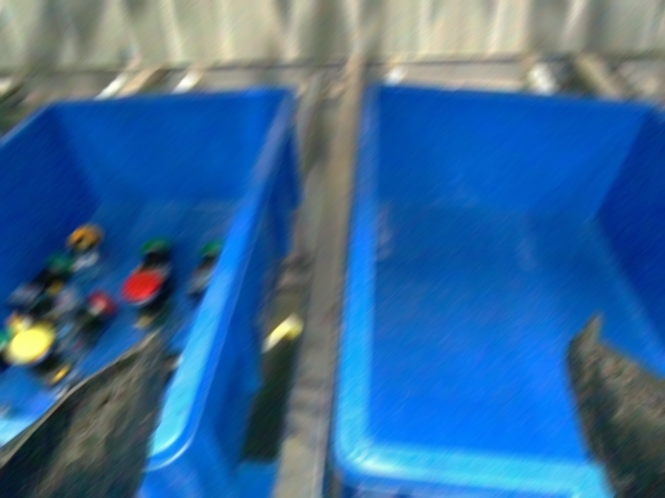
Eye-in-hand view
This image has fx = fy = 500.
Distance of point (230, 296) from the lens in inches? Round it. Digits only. 14
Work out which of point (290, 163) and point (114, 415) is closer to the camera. point (114, 415)
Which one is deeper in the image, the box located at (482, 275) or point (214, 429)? box located at (482, 275)
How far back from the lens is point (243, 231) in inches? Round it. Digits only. 16
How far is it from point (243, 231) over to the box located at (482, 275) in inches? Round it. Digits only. 13
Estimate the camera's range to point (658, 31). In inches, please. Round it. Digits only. 42
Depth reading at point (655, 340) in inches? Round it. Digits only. 21
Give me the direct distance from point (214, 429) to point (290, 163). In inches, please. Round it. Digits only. 14
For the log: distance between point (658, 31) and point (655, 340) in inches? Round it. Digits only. 33
